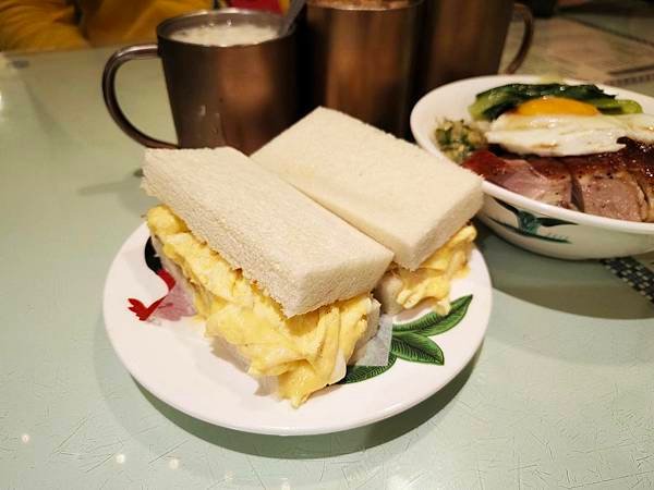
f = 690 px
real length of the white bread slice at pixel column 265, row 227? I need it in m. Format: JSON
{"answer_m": 0.12}
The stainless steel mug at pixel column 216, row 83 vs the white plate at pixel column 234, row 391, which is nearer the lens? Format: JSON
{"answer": "white plate"}
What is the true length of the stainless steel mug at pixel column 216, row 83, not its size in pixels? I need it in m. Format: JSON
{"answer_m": 0.11}
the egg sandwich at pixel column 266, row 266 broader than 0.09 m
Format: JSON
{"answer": false}
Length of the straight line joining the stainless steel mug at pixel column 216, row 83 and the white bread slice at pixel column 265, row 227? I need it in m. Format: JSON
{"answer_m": 0.12}
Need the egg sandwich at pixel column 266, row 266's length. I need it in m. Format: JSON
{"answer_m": 0.12}
